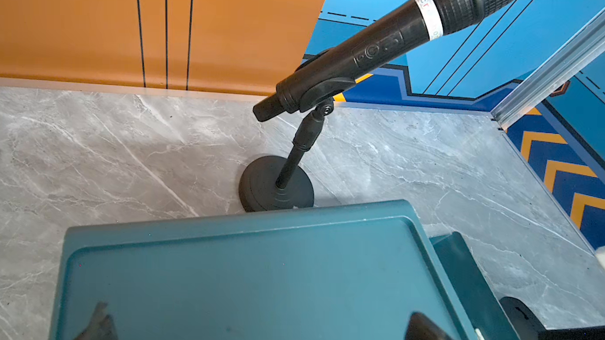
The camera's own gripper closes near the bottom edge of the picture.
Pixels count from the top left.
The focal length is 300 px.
the microphone stand near (x=274, y=185) left/right from fingers:
Right 1.5 centimeters.
axial distance tip to the microphone stand near (x=274, y=185):
31.0 centimeters.
